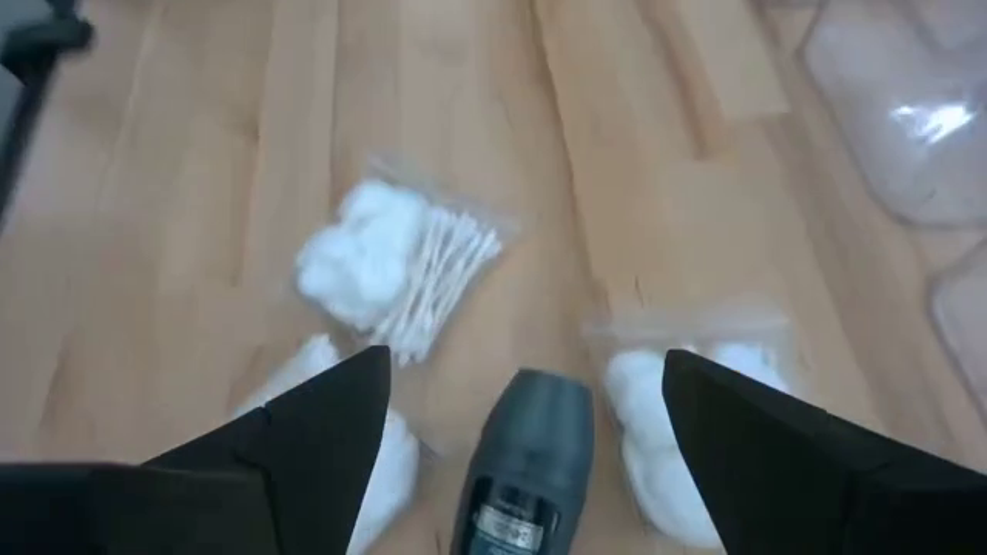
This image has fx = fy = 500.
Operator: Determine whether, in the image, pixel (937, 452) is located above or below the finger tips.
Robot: below
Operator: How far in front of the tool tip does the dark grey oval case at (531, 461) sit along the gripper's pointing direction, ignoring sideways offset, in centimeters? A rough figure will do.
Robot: 5 centimeters
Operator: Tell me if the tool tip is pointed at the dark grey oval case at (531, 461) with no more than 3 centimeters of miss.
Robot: no
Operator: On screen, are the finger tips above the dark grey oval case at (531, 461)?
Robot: yes
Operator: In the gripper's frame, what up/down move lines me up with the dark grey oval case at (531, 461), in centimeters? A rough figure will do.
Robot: 7 centimeters down
